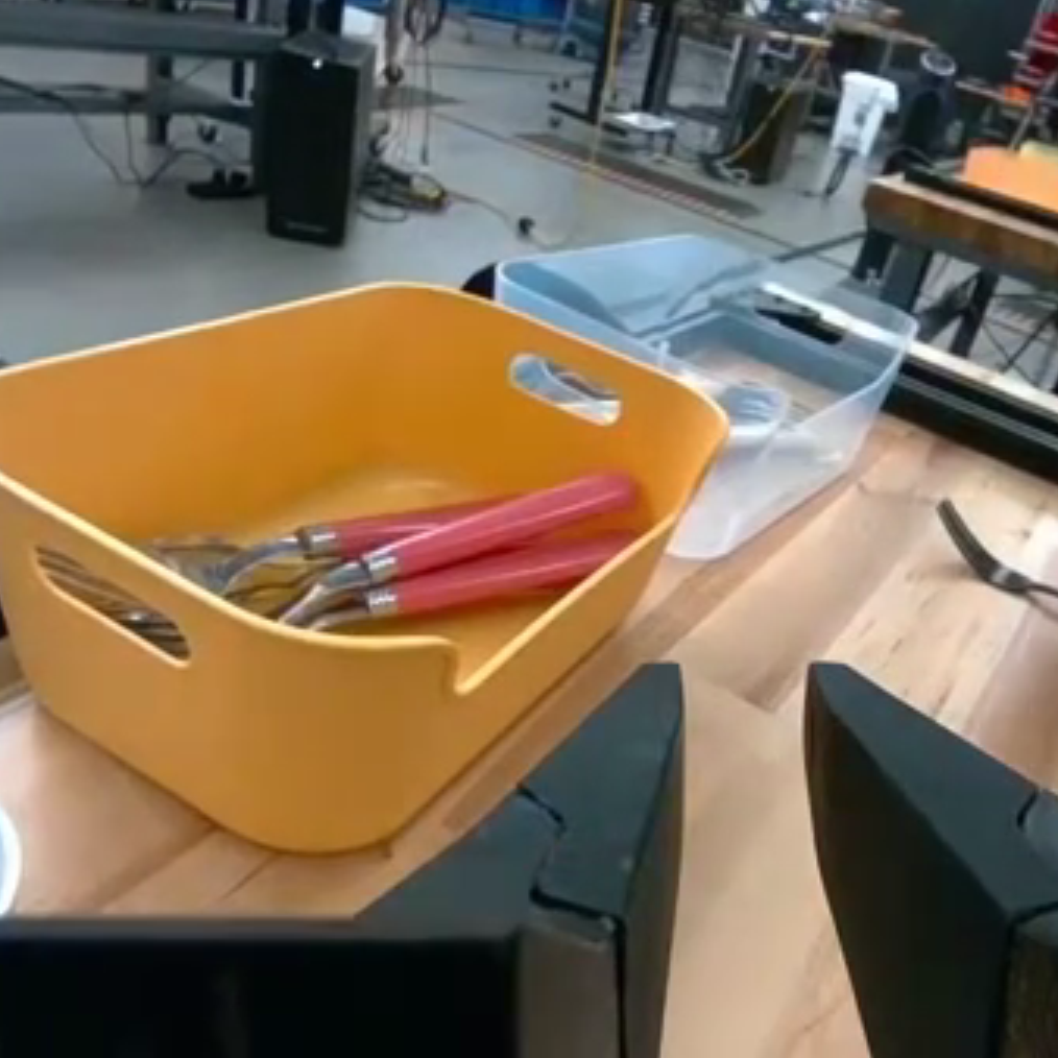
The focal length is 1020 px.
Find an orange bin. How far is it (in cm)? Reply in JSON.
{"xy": [317, 411], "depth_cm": 35.6}
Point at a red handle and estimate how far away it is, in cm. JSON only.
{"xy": [539, 511], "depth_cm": 34.7}
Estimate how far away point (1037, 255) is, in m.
1.500
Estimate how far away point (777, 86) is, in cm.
507.5
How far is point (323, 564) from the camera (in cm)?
31.1
